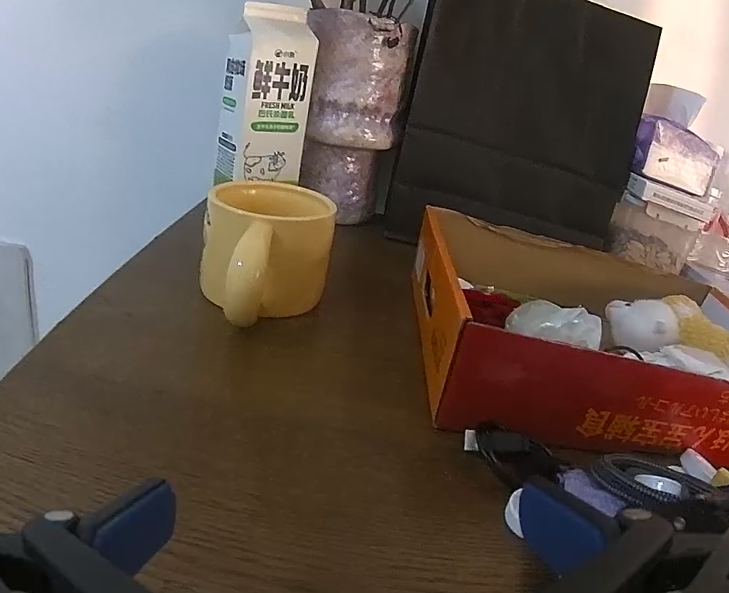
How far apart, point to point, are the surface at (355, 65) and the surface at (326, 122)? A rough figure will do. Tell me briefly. 69 mm
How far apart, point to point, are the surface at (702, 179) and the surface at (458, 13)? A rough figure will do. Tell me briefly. 338 mm
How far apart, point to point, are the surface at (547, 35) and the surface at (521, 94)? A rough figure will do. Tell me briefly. 76 mm
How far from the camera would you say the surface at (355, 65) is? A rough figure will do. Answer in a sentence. It's roughly 534 mm from the lens.
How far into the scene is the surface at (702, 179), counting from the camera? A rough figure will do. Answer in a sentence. I'd estimate 539 mm.
